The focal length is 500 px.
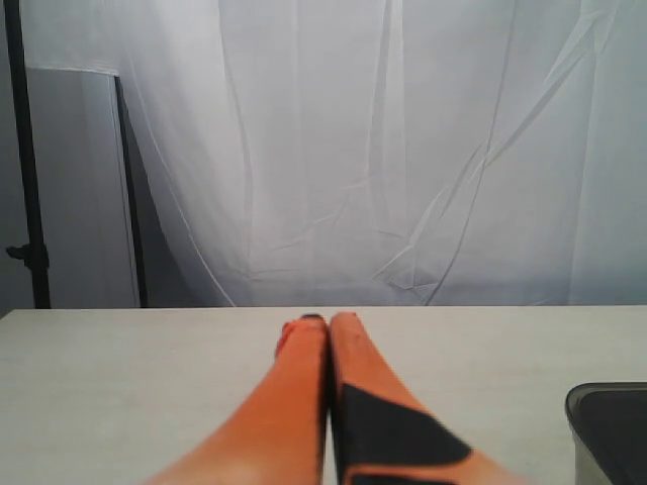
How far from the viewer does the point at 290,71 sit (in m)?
0.687

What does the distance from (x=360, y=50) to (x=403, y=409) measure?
659mm

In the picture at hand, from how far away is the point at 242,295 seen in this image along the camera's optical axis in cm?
79.4

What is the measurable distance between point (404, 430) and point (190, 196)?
0.727 metres

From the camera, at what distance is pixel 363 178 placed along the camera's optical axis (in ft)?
2.410

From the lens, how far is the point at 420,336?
636mm

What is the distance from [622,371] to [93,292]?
0.902 m

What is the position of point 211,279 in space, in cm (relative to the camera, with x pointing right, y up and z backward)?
(-17.9, -9.7, -80.8)

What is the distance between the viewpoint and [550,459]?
1.396 ft

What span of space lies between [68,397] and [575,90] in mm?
735

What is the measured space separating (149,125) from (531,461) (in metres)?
0.646

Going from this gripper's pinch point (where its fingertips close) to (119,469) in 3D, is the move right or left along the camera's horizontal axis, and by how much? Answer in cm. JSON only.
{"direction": "left", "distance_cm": 17.0}

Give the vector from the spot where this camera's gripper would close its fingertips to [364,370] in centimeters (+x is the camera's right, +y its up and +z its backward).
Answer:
(0.6, 0.5, 3.1)

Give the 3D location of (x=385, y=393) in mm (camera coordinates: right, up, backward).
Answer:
(10, -28, -81)

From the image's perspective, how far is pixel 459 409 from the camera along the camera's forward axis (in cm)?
49.2

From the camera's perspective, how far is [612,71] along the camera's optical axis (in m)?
0.690

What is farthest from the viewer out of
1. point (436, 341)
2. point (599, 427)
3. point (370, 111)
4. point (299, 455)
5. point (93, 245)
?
point (93, 245)

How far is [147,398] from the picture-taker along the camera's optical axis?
515 mm

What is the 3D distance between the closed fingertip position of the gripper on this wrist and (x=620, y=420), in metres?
0.358

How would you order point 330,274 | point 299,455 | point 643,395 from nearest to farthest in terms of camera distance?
point 299,455, point 643,395, point 330,274

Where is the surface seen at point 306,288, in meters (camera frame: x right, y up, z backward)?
(-0.024, -0.109, -0.780)

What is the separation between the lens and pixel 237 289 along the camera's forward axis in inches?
31.27

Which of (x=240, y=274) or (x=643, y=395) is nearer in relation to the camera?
(x=643, y=395)

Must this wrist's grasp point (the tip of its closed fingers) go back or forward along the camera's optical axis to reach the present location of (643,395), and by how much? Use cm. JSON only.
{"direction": "forward", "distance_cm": 28.8}

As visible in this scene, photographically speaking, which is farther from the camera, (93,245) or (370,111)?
(93,245)

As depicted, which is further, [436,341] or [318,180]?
[318,180]

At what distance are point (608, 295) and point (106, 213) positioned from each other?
0.922 m
